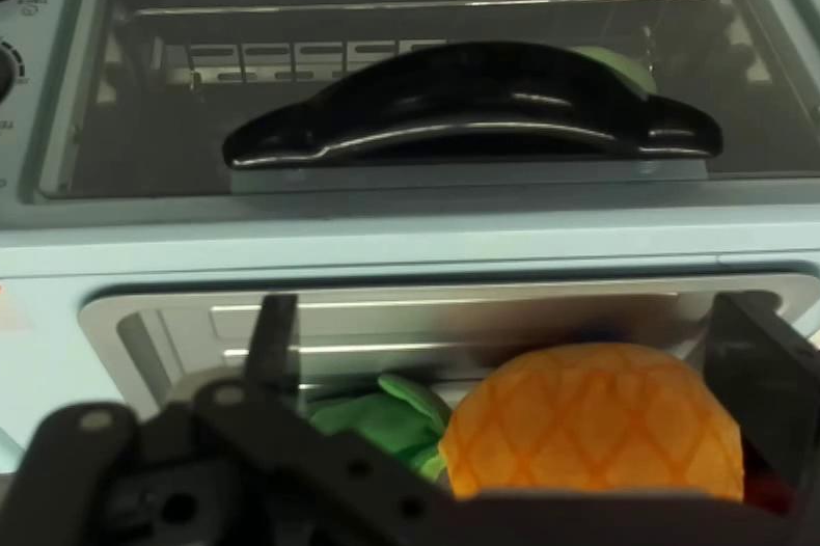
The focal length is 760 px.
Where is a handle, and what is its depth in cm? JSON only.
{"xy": [466, 101], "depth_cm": 19.3}
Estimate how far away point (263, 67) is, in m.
0.253
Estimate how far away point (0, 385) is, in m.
0.264
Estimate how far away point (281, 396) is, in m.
0.127
